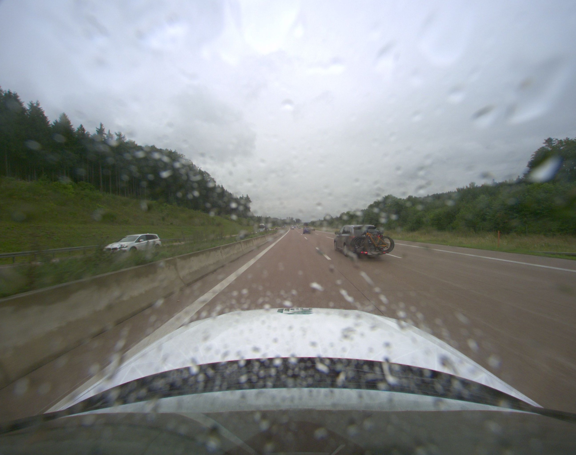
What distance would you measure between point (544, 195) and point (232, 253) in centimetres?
3158

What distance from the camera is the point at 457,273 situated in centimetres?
680

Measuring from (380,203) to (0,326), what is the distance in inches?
3170

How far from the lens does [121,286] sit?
12.6 feet

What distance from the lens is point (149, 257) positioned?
5.03 m

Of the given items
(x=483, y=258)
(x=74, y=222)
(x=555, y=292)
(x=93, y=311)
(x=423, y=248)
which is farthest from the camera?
(x=74, y=222)

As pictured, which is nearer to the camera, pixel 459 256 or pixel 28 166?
pixel 459 256

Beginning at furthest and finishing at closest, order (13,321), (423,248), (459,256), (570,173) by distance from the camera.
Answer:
1. (570,173)
2. (423,248)
3. (459,256)
4. (13,321)

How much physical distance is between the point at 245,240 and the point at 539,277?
12779 millimetres

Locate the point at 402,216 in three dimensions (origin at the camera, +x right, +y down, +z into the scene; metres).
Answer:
(31.27, -2.80, 61.05)

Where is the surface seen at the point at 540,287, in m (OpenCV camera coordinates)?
(5.93, 1.45, 5.15)

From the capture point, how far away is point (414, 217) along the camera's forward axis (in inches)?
1952

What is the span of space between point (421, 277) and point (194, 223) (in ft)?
250

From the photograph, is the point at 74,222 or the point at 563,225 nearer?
the point at 563,225

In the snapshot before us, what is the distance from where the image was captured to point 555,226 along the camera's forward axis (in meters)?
21.2

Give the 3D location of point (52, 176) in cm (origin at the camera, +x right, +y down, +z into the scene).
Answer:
(-5325, -1084, 4791)

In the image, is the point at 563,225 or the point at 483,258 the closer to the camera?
the point at 483,258

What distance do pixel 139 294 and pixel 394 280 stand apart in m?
6.09

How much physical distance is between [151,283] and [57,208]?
45295 mm

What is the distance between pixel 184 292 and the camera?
5.26 metres

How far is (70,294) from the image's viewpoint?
118 inches

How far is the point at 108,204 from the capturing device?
48.0 metres

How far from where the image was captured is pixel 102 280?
3.53 metres
